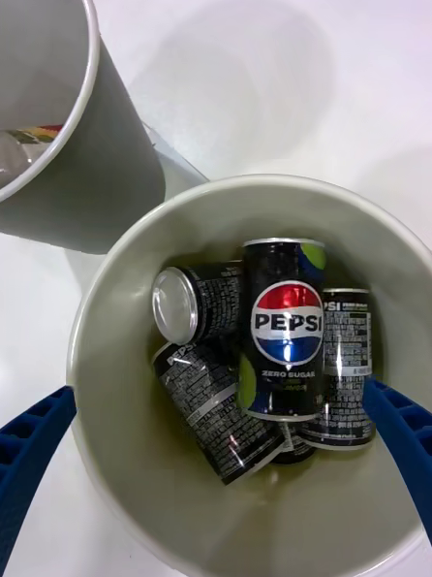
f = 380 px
The depth of pixel (274,225) is 24.7 cm.
Between pixel (32,328) and pixel (182,270), the more distant from the lens is pixel (32,328).
Looking through the camera, pixel (323,477) is about 26.2 cm away.
From the viewpoint of this photo, pixel (403,319) is 23.5 cm away.
Weighing pixel (185,368) against pixel (188,126) for camera distance, the nearer is pixel (185,368).
